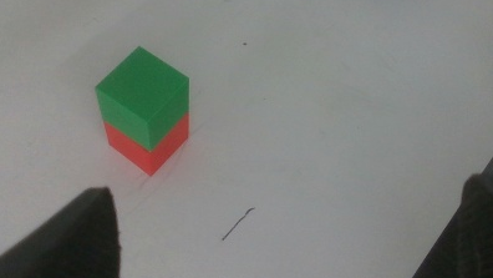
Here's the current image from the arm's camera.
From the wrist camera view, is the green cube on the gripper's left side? Yes
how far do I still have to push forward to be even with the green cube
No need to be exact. 11 in
